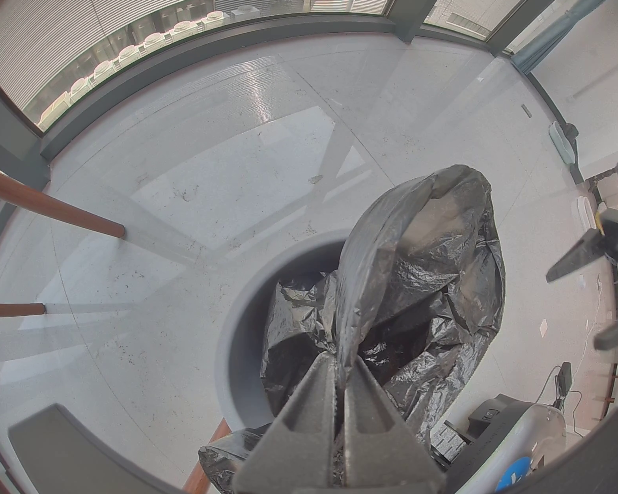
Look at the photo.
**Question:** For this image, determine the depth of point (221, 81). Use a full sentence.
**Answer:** In camera coordinates, point (221, 81) has a depth of 16.8 inches.

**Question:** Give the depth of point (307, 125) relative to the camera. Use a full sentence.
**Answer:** The distance from the camera to point (307, 125) is 17.2 inches.

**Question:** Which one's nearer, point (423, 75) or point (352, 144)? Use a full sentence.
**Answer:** The nearer to the camera, of point (423, 75) and point (352, 144), is point (352, 144).

